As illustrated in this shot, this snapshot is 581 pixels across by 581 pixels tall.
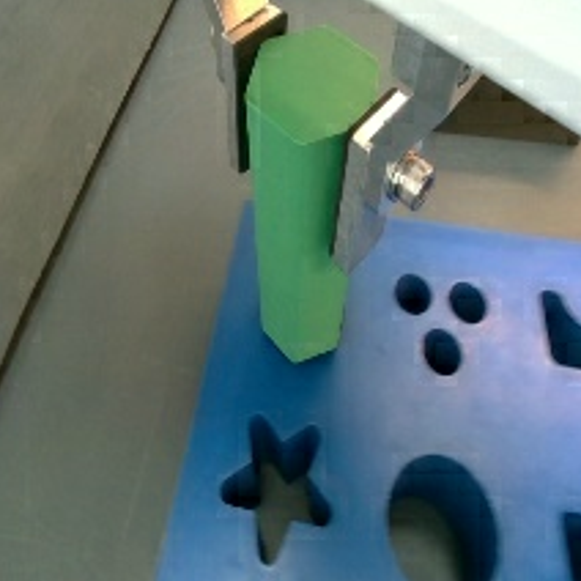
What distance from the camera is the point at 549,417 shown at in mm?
187

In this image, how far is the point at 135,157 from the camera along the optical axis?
1.111 feet

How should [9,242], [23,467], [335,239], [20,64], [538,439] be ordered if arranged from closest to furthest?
[335,239]
[538,439]
[23,467]
[9,242]
[20,64]

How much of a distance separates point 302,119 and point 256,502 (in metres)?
0.153

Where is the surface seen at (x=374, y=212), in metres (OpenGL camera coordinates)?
(0.025, 0.017, -0.128)

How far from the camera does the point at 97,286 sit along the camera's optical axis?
0.285 meters

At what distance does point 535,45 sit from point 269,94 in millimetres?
75

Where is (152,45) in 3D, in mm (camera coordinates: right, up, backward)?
(-135, 180, -409)

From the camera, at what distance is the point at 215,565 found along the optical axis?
16.5 centimetres

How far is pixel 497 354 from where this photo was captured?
200 mm

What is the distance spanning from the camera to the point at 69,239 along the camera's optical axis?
304 mm

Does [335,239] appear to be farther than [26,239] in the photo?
No

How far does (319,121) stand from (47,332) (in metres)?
0.230

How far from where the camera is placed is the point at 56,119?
0.313m

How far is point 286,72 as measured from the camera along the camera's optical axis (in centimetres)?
12.9

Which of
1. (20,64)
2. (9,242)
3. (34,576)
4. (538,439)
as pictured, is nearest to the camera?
(538,439)

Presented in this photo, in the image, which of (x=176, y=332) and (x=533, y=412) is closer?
(x=533, y=412)

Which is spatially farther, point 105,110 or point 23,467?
point 105,110

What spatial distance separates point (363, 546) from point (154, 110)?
30.9 cm

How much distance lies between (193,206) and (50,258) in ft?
0.342

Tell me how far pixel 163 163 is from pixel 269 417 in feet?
0.682

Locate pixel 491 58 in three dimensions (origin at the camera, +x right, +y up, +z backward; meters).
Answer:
(0.033, 0.028, -0.070)

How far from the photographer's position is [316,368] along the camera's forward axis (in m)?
0.200
